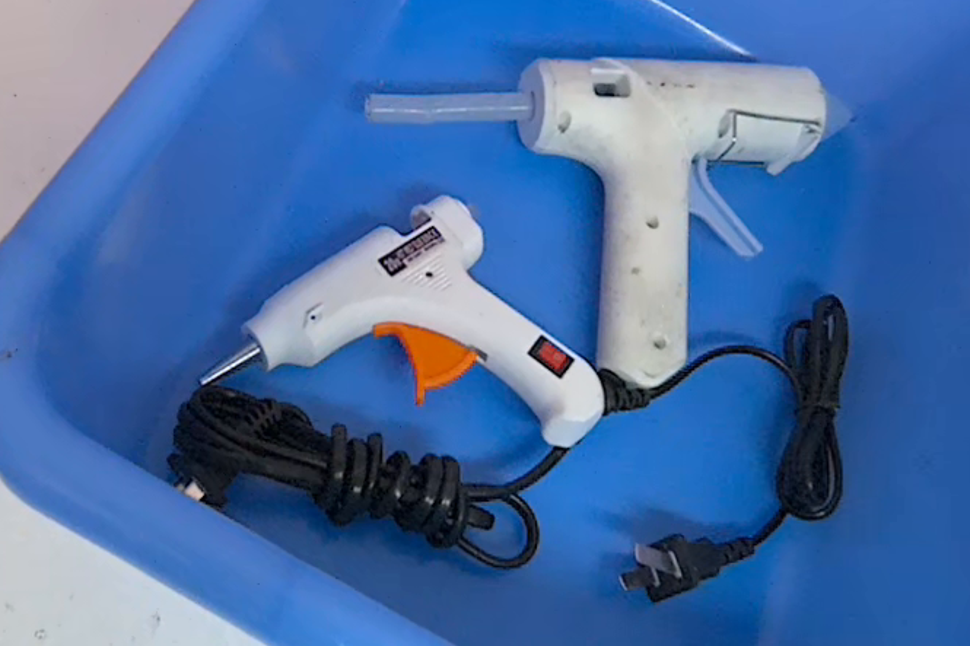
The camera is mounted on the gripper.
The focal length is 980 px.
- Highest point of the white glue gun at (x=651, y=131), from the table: 4.4 cm
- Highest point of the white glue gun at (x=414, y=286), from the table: 3.4 cm
